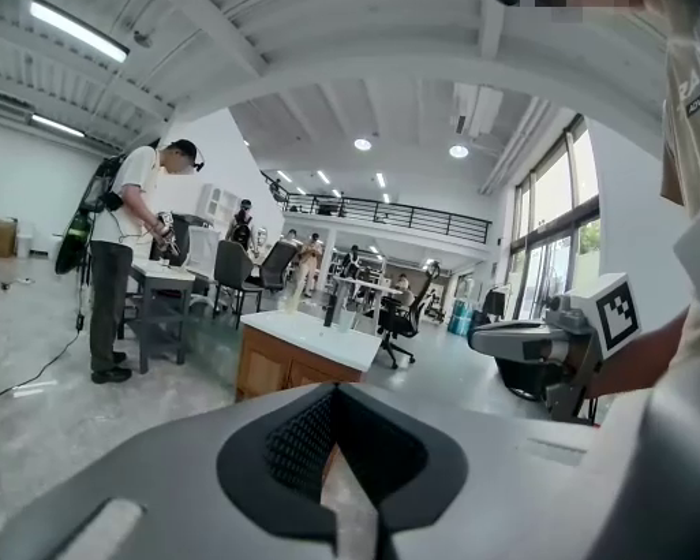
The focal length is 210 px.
Estimate the real-world distance between point [344, 213] and point [250, 178]. Round it.

3.5 m.

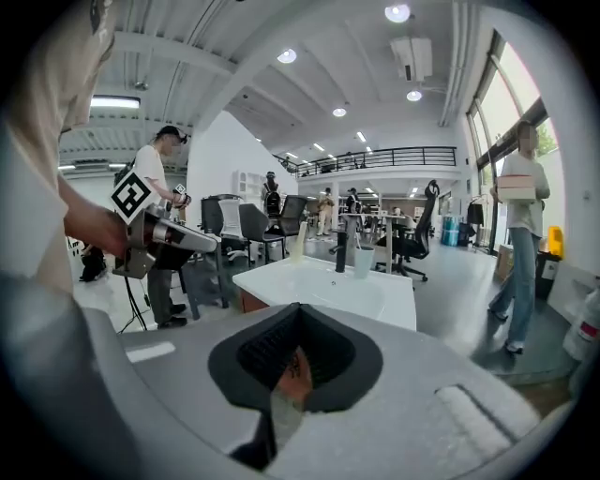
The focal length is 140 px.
Estimate the real-world distance between point [298, 283] and point [416, 132]. Round it.

7.0 m.

